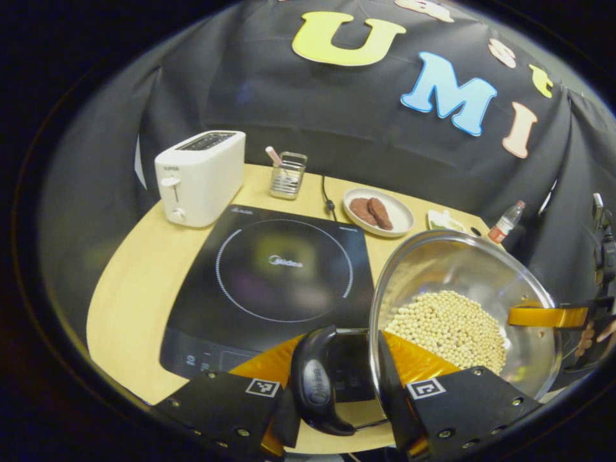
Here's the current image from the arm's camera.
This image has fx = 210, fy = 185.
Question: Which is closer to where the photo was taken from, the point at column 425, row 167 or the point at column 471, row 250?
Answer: The point at column 471, row 250 is closer.

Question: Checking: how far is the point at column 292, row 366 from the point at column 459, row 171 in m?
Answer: Best guess: 0.668 m.

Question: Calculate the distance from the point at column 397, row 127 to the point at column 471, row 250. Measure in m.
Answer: Around 0.395 m, point to point.

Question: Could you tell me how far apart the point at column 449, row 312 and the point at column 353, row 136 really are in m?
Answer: Around 0.470 m, point to point.

